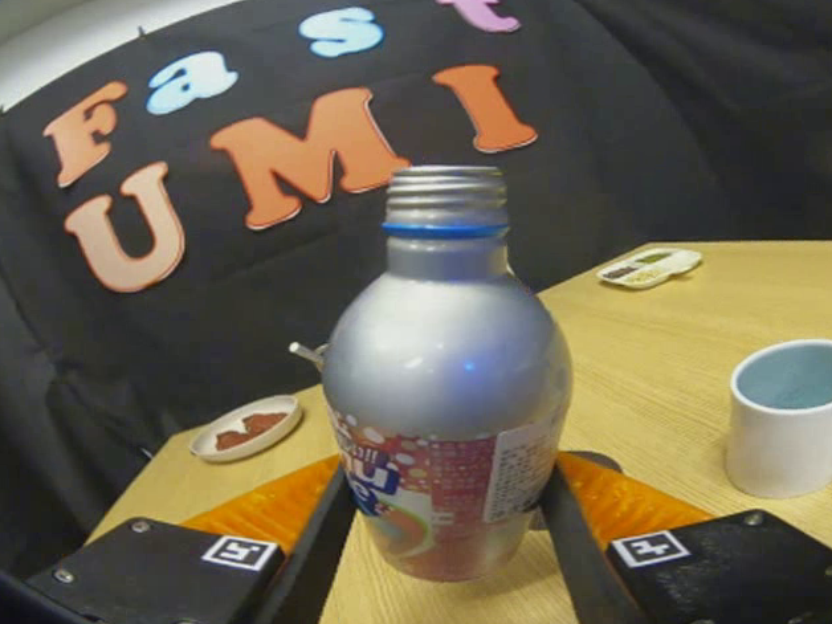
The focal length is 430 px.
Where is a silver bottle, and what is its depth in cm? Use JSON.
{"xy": [449, 353], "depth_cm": 8.9}
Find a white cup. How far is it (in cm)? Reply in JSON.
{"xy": [802, 379], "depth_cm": 15.6}
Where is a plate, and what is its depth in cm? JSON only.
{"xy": [272, 406], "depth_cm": 67.0}
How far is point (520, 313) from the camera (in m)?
0.096
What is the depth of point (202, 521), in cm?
8.8
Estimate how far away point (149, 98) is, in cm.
63.0
